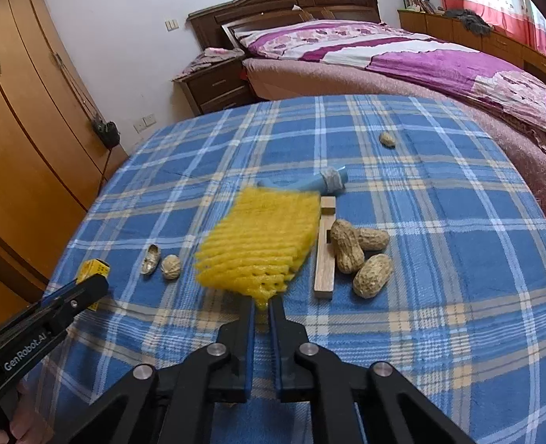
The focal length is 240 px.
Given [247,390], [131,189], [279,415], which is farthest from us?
[131,189]

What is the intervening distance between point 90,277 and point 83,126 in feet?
4.350

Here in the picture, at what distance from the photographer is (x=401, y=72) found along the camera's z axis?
2.068 ft

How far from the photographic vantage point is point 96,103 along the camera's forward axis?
1.305 m

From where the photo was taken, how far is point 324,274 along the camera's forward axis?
0.134 meters

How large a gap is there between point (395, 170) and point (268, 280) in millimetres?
155

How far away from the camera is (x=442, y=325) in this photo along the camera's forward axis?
0.337 ft

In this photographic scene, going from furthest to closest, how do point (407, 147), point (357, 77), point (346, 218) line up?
point (357, 77), point (407, 147), point (346, 218)

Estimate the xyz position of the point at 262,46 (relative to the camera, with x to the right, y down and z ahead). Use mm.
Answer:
(-54, -1213, 1342)

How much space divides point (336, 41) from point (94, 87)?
1.723 meters

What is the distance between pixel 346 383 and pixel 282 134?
0.269 m

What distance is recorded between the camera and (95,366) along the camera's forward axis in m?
0.126

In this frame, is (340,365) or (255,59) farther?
(255,59)

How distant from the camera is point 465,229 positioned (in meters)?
0.138

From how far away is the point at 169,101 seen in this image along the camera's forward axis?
1.608 m

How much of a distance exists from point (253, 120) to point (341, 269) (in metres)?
0.269

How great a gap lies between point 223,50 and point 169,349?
1839 mm

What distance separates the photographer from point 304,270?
15.0 centimetres

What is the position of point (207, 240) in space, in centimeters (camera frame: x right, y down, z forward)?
(-4.0, 1.1, 14.4)

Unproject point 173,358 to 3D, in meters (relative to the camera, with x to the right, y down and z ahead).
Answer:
(-0.063, 0.086, 0.126)

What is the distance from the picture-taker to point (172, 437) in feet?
0.120

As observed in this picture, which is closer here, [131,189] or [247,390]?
[247,390]
